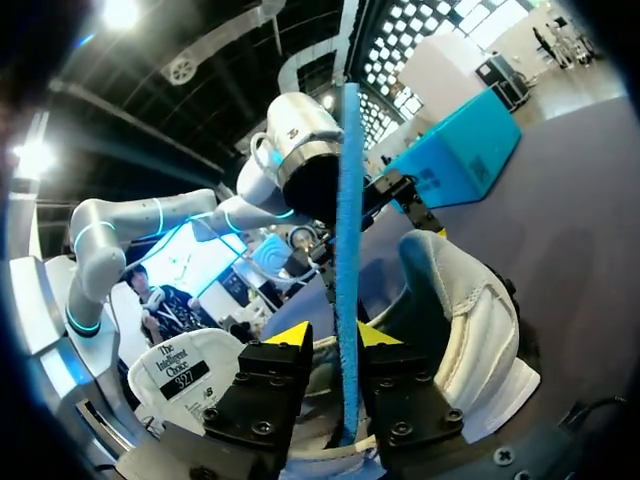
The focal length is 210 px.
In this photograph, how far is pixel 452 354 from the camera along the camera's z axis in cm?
6.2

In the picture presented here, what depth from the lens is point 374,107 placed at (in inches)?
229.86

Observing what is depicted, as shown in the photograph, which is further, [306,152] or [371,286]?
[371,286]

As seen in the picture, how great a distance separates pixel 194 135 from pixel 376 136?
5.762 m

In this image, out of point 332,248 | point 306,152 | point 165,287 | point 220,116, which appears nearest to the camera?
point 306,152

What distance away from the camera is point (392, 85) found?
4800 mm

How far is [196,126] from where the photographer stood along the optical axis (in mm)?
3917

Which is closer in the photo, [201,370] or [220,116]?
[201,370]

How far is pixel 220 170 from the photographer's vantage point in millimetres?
5816

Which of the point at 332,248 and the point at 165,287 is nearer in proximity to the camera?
the point at 332,248

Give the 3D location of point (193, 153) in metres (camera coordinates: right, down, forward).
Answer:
(-4.064, -2.678, 4.667)

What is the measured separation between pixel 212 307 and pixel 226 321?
69.0 cm

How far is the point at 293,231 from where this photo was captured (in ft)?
10.545

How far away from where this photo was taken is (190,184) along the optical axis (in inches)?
192.02

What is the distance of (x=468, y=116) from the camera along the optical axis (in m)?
0.278

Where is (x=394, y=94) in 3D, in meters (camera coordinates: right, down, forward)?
(1.841, -4.625, 5.021)

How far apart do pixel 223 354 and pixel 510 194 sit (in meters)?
0.387

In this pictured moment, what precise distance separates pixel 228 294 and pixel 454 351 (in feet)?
15.864

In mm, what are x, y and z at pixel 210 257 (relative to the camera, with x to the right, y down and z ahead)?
(-1090, 101, 1630)

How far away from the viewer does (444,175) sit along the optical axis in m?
0.336

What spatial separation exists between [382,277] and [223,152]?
6935 millimetres

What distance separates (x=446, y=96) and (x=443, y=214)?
18.528 ft

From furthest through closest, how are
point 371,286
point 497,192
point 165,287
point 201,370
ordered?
point 165,287, point 371,286, point 497,192, point 201,370
